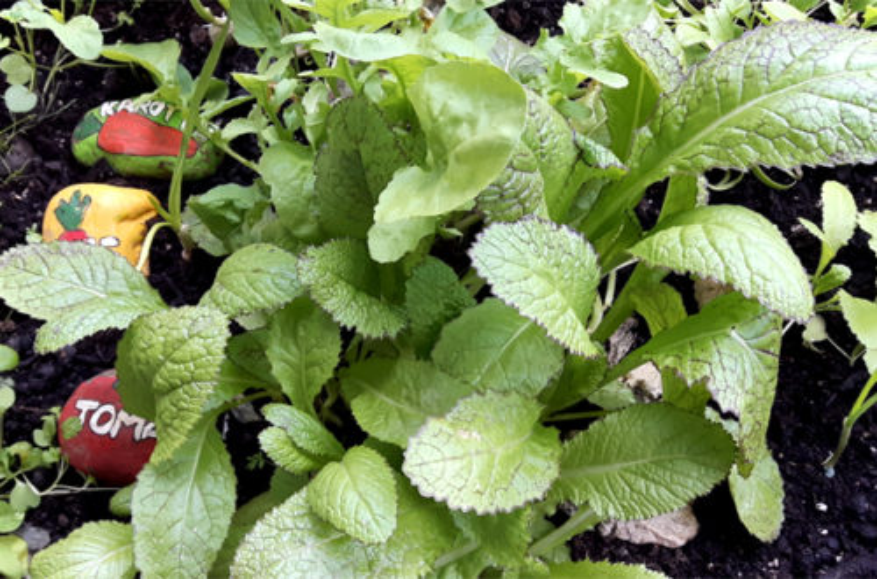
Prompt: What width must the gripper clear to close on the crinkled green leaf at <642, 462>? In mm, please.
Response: Approximately 57 millimetres.

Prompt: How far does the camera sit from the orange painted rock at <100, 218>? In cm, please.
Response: Roughly 79.8 centimetres from the viewpoint.

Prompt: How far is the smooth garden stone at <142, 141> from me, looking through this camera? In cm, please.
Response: Close to 83.1 centimetres.

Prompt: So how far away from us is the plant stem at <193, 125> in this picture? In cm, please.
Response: 74.1 centimetres or so.

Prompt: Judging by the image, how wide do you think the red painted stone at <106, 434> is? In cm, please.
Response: It measures about 6.3 centimetres.

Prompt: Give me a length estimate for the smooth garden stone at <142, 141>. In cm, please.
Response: Looks like 9.7 centimetres.

